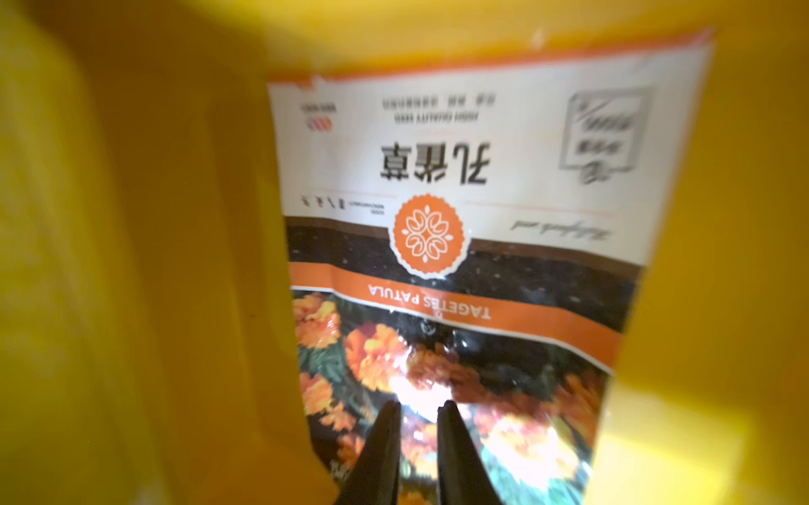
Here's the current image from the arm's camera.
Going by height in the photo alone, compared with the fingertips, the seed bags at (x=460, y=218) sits higher.
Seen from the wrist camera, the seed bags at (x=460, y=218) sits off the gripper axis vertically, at 5.8 cm up.
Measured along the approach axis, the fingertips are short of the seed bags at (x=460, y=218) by 2.0 cm.
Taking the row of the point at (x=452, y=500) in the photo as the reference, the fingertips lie above it.
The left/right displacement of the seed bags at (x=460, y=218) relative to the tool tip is 1.5 cm right.
